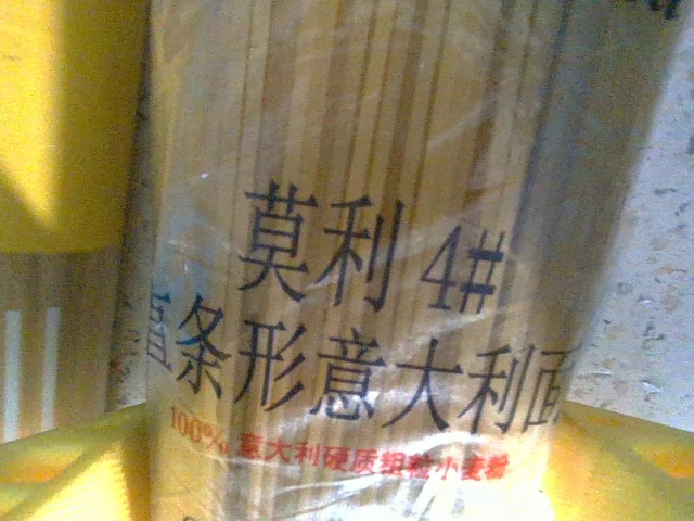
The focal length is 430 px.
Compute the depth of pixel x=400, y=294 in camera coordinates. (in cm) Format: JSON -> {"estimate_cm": 6.1}
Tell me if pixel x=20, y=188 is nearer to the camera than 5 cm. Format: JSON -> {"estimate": false}
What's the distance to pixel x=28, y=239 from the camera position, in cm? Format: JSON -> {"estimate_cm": 7.2}
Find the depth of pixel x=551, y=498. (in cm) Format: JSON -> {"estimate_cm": 8.5}
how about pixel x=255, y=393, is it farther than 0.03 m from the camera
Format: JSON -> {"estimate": true}
